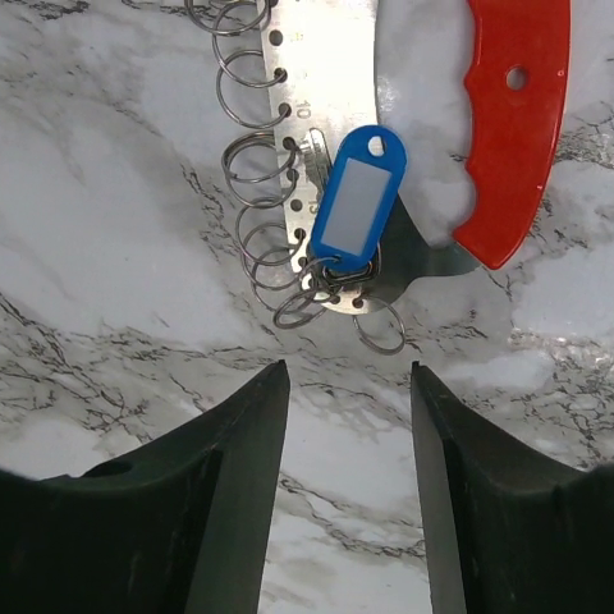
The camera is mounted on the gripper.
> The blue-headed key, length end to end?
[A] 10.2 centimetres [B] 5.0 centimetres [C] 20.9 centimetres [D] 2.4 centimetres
[B] 5.0 centimetres
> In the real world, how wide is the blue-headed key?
2.2 centimetres
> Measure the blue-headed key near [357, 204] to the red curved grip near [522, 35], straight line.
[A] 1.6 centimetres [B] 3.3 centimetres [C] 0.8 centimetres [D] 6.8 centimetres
[D] 6.8 centimetres
